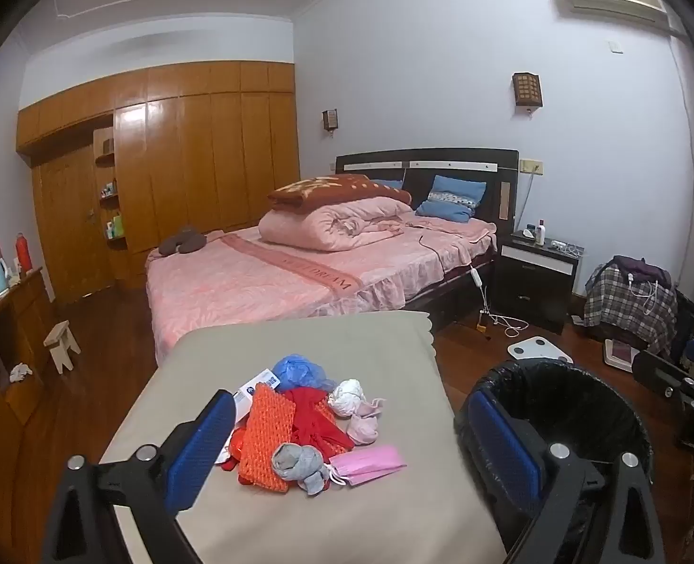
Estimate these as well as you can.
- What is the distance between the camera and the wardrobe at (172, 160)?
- Looks like 257.2cm.
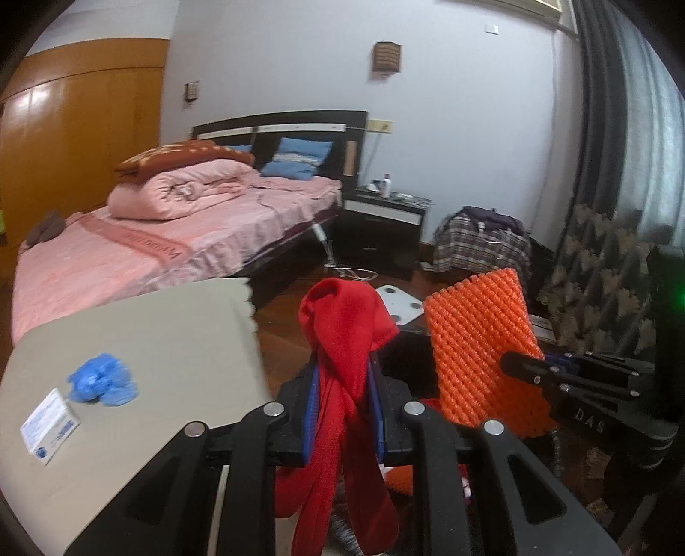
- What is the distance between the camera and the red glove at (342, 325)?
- Looks like 11.7cm.
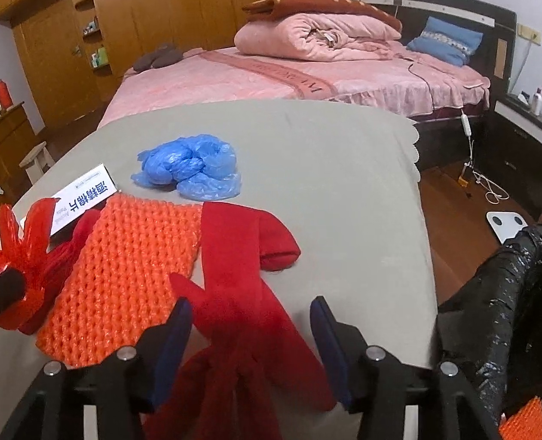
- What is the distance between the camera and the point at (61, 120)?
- Looks like 260.3cm.
